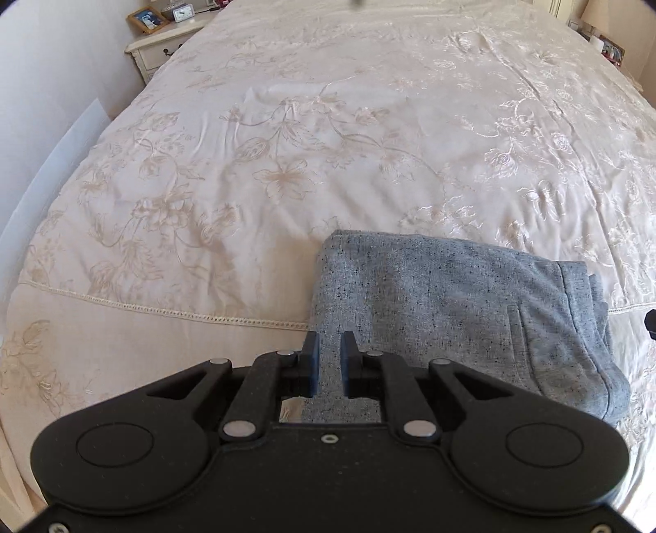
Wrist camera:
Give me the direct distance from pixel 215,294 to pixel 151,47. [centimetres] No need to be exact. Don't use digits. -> One hundred sixty-five centimetres.
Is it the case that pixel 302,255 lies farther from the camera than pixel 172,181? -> No.
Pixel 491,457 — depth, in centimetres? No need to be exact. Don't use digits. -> Five centimetres.
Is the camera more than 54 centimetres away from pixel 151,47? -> Yes.
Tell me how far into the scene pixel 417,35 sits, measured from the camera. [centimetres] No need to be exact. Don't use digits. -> Sixty centimetres.
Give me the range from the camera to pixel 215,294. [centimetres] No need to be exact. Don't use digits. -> Twenty-six centimetres.
